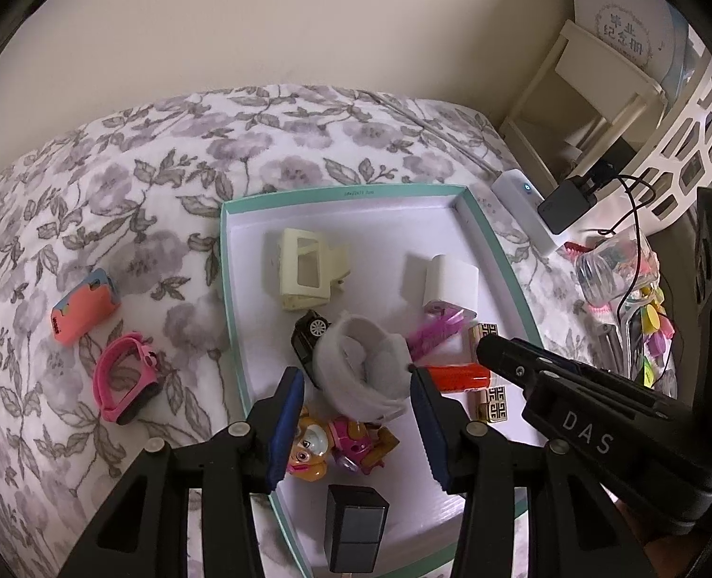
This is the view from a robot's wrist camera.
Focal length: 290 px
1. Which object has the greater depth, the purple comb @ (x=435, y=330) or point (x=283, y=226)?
point (x=283, y=226)
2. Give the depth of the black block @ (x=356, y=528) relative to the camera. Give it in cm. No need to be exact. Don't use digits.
twelve centimetres
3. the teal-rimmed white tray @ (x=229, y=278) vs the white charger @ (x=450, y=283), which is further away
the white charger
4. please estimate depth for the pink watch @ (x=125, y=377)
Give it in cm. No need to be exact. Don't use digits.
sixteen centimetres
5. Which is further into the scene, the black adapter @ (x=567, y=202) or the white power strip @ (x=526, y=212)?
the white power strip
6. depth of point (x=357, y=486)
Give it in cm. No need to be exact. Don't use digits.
sixteen centimetres
